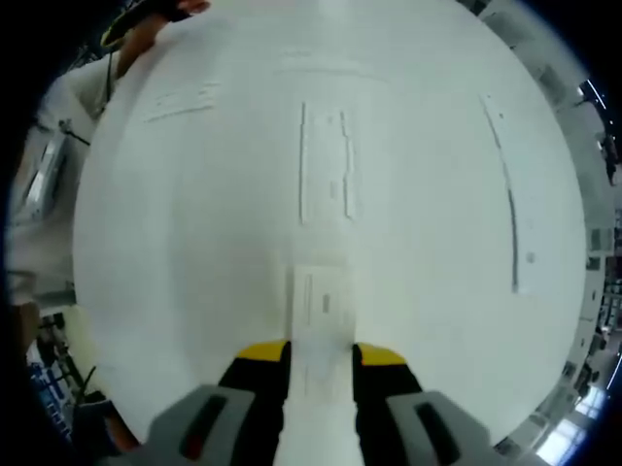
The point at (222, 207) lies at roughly 13.5cm from the camera.
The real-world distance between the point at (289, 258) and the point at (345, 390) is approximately 11.0cm.
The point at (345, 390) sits 12.7cm from the camera.
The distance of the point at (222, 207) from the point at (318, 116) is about 10.2cm.
